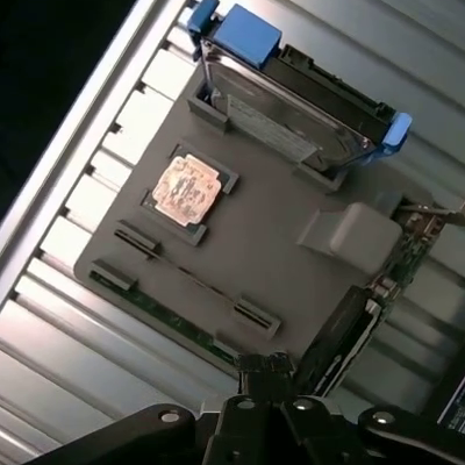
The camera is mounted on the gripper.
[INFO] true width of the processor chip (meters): 0.044
